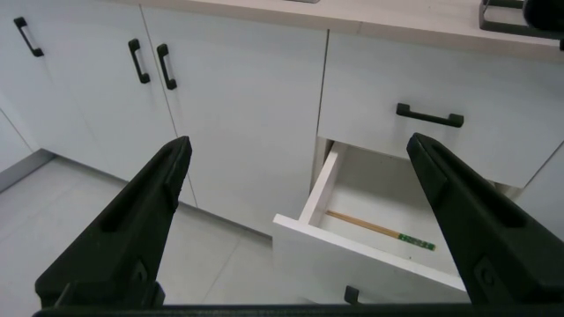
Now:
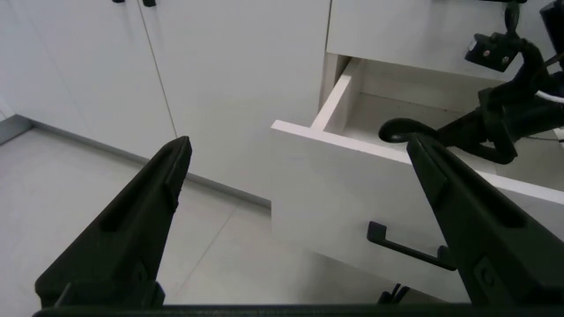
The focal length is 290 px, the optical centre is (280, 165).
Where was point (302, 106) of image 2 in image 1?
[298, 170]
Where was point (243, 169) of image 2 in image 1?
[247, 210]
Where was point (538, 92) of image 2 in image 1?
hidden
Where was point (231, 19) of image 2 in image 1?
[239, 104]
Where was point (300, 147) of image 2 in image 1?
[295, 239]
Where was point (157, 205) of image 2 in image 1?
on the gripper
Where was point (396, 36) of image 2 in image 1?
[371, 131]
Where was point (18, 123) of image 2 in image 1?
[43, 156]
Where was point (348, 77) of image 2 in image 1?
[335, 155]
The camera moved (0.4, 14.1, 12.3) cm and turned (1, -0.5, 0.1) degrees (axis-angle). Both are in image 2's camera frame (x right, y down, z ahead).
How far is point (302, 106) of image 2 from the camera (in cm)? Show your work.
In image 1: (298, 170)
Lens distortion: small
With the camera's turn undone = (298, 170) rotated by (-1, 0.5, -0.1) degrees = (301, 175)
Disparity in y = 175 - 106 = 69 px
Pixels from centre = 175 - 165 = 10 px
Depth = (focal length * move down - pixels from centre * move ahead) / disparity = (290 * 14.1 - 10 * 12.3) / 69 = (4089 - 123) / 69 = 3966 / 69 = 57.5 cm
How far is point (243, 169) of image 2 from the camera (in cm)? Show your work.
In image 1: (247, 210)
Lens distortion: small
With the camera's turn undone = (247, 210) rotated by (-1, 0.5, -0.1) degrees = (250, 215)
Disparity in y = 215 - 169 = 46 px
Pixels from centre = 215 - 165 = 50 px
Depth = (focal length * move down - pixels from centre * move ahead) / disparity = (290 * 14.1 - 50 * 12.3) / 46 = (4089 - 615) / 46 = 3474 / 46 = 75.5 cm
